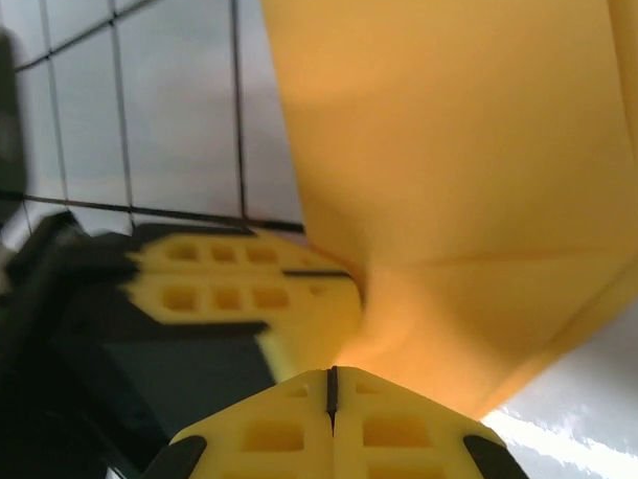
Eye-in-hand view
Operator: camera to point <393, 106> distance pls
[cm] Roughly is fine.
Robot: 12 centimeters
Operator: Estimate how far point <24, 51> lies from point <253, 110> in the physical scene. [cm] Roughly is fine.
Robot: 27 centimeters
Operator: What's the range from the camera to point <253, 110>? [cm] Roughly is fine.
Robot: 16 centimeters
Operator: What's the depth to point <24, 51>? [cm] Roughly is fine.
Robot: 31 centimeters
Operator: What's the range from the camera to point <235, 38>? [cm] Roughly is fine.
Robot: 16 centimeters
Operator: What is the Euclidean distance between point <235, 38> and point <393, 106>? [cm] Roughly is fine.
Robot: 8 centimeters
